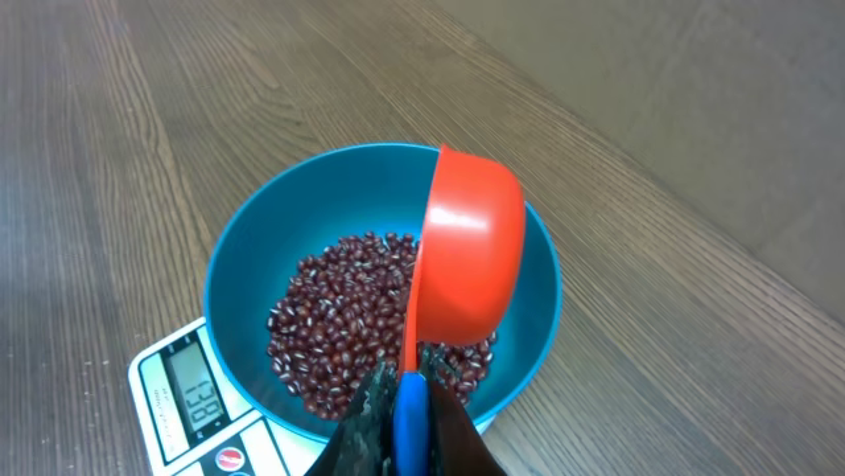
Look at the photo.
Question: Tell me the distance from the camera to the display at (198, 397).
(A) 17.6 cm
(B) 35.3 cm
(C) 12.4 cm
(D) 24.9 cm
Answer: (D)

Question: Between the display at (198, 397) and the bowl at (353, 191), what's the distance?
(A) 15.2 cm
(B) 21.9 cm
Answer: (A)

Question: Across, is the display at (198, 397) bigger than 1 cm?
(A) Yes
(B) No
Answer: (A)

